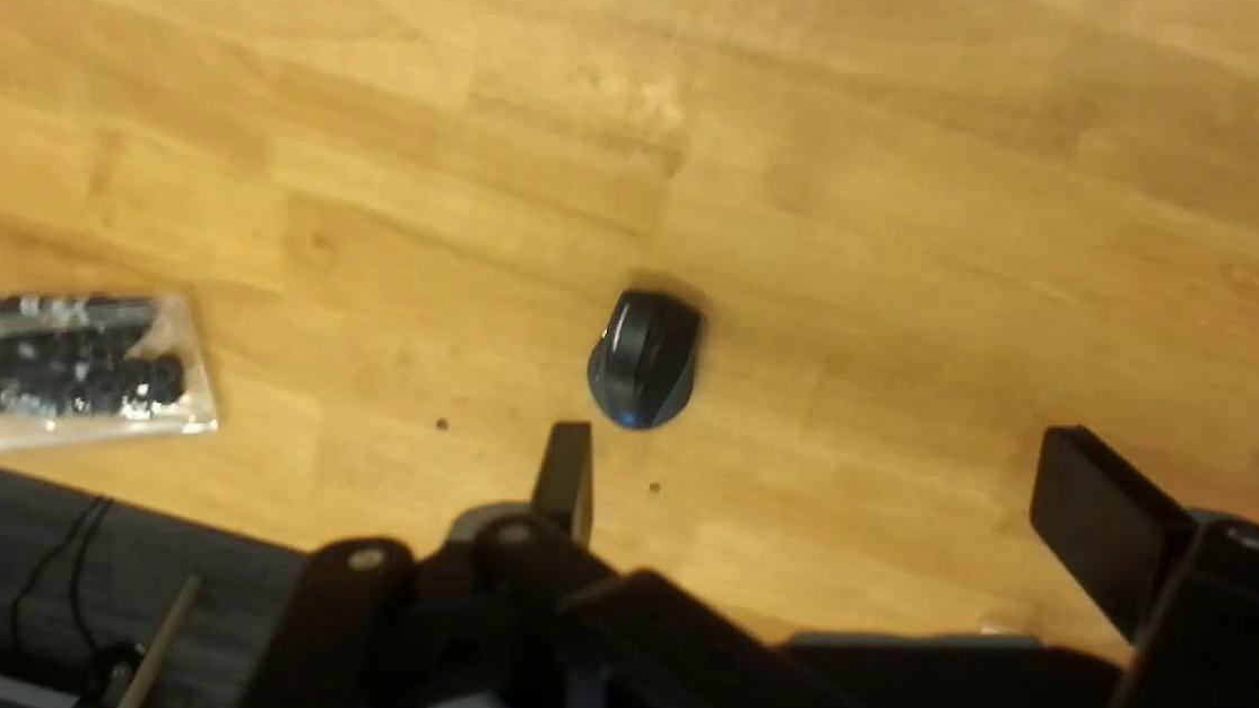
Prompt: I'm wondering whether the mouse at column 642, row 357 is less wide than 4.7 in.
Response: Yes

